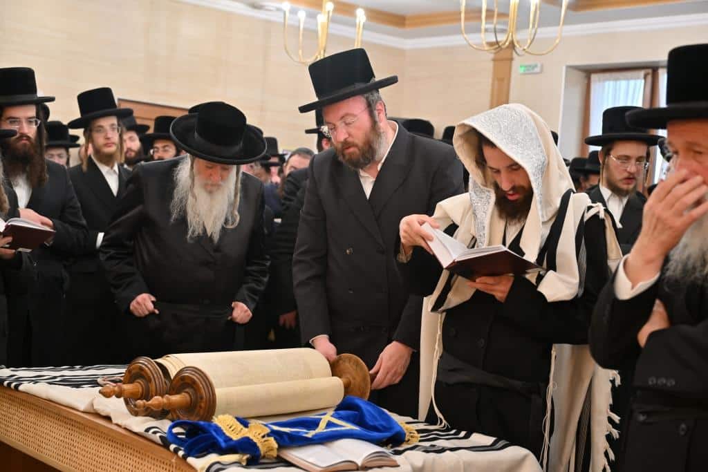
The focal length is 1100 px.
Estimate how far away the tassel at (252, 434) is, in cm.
254.1
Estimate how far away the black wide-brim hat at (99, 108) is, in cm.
520.0
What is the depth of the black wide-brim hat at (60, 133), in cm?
690.0
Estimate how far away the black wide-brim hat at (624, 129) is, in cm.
430.0
